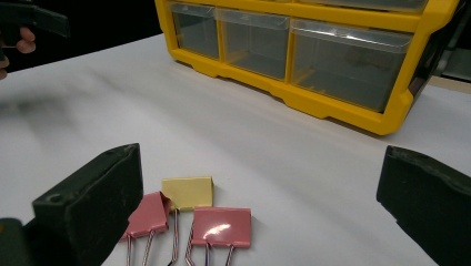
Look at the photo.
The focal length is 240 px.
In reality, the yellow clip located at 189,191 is 1 inch wide.
